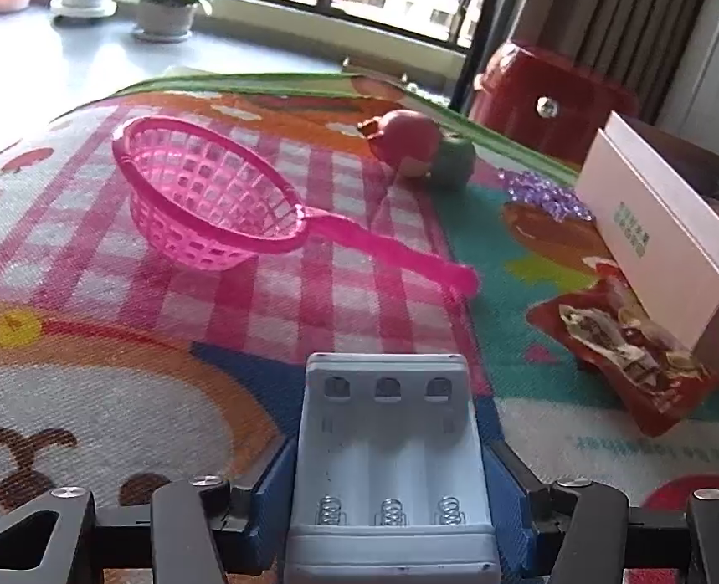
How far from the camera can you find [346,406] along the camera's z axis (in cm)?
14.3

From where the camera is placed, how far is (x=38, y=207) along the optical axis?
0.787ft

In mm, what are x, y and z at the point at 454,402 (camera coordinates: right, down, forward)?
(22, 25, 141)

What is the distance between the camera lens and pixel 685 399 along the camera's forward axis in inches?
8.73

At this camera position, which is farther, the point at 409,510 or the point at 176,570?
the point at 409,510

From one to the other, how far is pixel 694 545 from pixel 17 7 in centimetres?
336.5

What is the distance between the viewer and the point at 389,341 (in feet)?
0.755

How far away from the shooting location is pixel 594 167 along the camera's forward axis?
40.1 centimetres

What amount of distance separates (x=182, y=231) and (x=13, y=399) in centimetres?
7.6

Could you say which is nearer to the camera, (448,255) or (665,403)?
(665,403)

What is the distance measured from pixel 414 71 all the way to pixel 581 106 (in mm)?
2115

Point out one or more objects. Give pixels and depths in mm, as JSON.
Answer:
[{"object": "grey battery holder", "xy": [391, 479], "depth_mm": 128}]

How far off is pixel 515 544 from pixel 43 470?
11.6cm

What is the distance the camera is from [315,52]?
111.18 inches

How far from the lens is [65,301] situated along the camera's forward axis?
0.638 feet

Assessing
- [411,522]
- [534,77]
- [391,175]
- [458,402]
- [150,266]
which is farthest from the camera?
[534,77]

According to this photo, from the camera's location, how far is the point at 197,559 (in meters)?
0.077

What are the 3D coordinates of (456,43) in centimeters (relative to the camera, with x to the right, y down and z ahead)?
(46.0, -120.1, 283.1)
